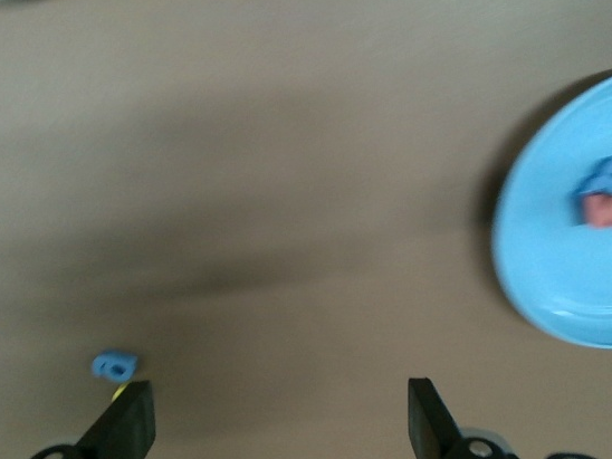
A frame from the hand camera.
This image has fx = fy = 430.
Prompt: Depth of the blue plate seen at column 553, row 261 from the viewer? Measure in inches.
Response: Approximately 12.0 in

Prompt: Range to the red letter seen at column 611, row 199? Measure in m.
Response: Approximately 0.277 m

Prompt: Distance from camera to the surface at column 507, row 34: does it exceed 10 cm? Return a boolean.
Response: True

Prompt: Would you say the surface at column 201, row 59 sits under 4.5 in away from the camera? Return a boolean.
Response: False

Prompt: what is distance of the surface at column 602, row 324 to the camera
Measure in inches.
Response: Approximately 12.3 in

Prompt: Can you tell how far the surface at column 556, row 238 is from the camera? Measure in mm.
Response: Approximately 300 mm

